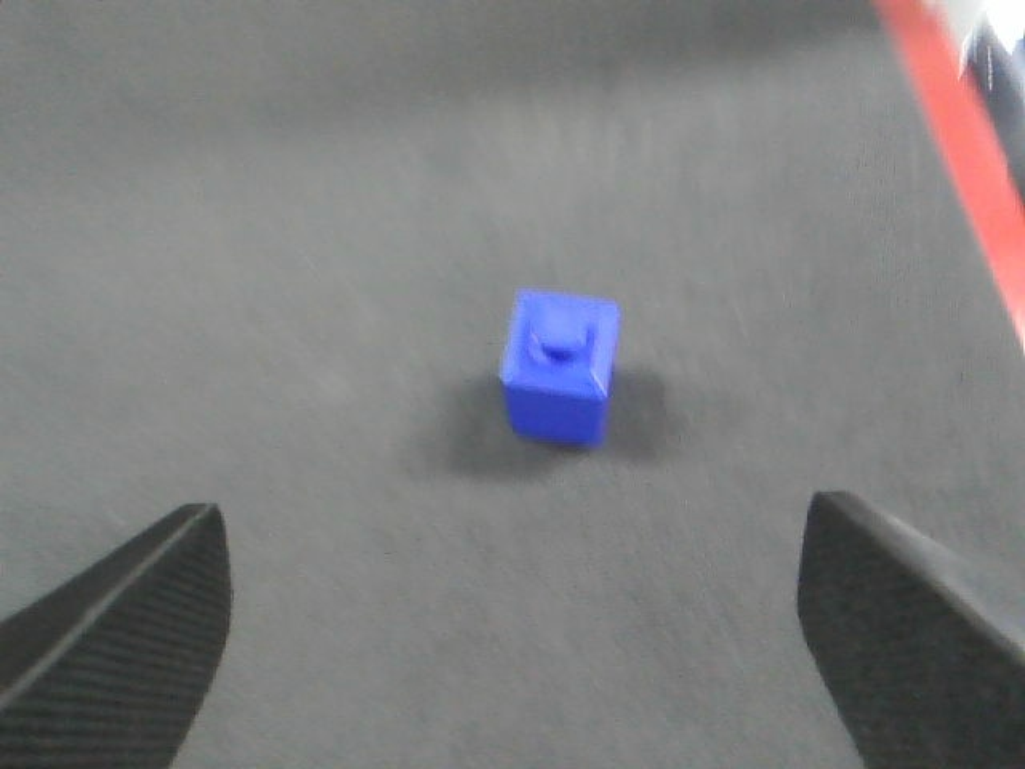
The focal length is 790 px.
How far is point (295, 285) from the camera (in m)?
0.45
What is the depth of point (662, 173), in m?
0.46
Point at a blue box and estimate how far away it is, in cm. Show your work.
Position in the image: (564, 335)
Edge pixels: (503, 361), (613, 374)
Size in the image = √((613 − 503)² + (374 − 361)²) = 111 px
Real size ≈ 4.7 cm
Depth = focal length × real size ÷ size in the image = 790 × 4.7 ÷ 111 = 33.5 cm
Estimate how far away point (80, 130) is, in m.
0.50
